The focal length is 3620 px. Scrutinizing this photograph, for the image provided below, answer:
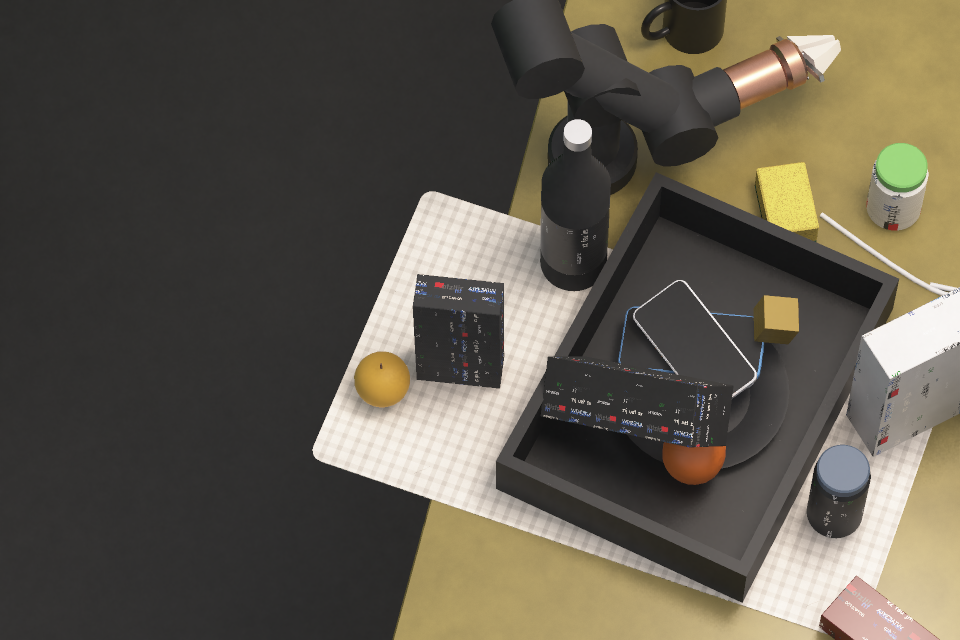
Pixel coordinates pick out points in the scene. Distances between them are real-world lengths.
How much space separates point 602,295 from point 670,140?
0.19 m

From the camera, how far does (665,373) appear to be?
12.876 feet

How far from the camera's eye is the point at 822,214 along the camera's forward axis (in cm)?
413.7

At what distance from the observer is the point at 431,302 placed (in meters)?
3.89

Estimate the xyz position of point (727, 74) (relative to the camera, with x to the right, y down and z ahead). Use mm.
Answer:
(278, -276, 4067)

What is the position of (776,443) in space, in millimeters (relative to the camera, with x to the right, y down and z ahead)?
(329, 137, 4011)

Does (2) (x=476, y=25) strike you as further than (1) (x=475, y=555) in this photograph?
Yes

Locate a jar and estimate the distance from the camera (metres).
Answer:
[897,186], 4.041 metres

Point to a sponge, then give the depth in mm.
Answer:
[787, 198], 4108 mm

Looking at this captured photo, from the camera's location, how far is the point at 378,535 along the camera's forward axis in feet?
15.84

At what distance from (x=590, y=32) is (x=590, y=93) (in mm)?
78

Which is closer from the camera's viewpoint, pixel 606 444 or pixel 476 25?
pixel 606 444

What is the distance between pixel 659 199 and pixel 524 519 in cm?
40.6

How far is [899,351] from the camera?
383.9cm

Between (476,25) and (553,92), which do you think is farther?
(476,25)

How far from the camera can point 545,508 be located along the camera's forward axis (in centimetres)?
397.2

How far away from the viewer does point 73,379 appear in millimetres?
4934

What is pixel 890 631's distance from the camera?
152.59 inches

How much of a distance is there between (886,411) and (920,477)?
0.13 m
